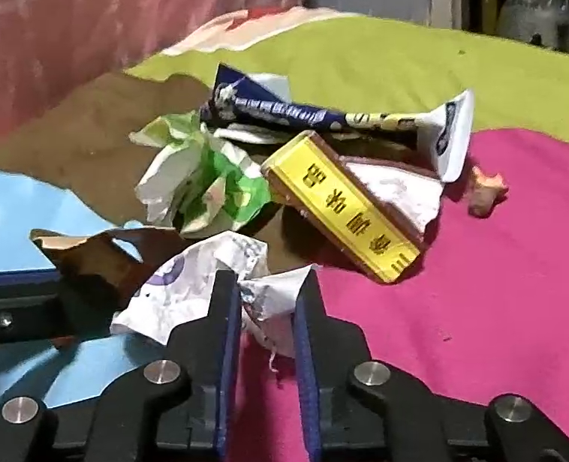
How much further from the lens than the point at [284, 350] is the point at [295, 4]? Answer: Approx. 51.8 cm.
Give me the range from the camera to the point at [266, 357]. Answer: Approx. 14.0 cm.
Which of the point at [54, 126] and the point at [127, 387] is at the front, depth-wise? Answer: The point at [127, 387].
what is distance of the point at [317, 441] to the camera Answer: Approx. 7.3 cm.
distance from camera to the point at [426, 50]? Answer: Approx. 31.8 cm.
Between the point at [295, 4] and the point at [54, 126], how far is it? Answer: Approx. 49.3 cm.
